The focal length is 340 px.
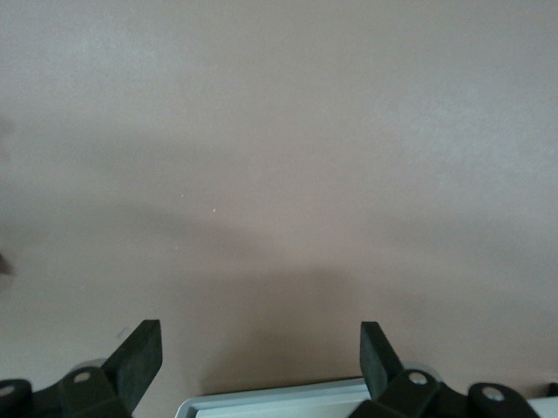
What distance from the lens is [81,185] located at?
35.0 centimetres

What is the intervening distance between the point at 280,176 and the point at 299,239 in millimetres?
68

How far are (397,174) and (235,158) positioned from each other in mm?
161

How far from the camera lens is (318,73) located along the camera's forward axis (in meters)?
0.32

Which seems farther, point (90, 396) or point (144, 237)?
point (144, 237)

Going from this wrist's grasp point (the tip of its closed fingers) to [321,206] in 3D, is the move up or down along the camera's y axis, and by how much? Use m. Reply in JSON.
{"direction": "up", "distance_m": 0.068}

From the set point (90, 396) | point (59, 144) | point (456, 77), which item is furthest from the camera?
point (59, 144)

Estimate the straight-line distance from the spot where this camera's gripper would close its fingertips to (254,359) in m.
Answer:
0.24

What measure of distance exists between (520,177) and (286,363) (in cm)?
31.4

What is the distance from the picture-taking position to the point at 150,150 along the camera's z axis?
33.9 cm

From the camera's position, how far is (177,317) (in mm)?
377

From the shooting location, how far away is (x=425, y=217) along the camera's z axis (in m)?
0.34

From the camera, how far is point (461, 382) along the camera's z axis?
380 mm

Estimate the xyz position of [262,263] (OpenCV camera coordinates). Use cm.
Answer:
(-2.0, 5.4, 35.9)

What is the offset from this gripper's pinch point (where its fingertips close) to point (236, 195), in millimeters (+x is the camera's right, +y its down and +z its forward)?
(-36, -80, 181)

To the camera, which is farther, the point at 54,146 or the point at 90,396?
the point at 54,146

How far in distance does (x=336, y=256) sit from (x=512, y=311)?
0.653 feet

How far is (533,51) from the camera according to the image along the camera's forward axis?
1.002 ft

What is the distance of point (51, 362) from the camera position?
0.40m

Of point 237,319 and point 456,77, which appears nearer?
point 456,77

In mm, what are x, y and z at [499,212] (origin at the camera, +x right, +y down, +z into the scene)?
(219, -1, 338)

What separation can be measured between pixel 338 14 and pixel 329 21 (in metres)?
0.01

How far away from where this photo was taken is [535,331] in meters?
0.36

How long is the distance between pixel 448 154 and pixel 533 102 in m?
0.09

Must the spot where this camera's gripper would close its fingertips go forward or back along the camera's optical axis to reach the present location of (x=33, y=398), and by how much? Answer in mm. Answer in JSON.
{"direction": "back", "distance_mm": 64}

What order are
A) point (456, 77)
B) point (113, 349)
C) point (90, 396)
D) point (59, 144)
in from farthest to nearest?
point (113, 349) > point (59, 144) > point (456, 77) > point (90, 396)

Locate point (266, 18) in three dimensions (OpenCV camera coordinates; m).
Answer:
(-0.014, -0.179, 0.309)
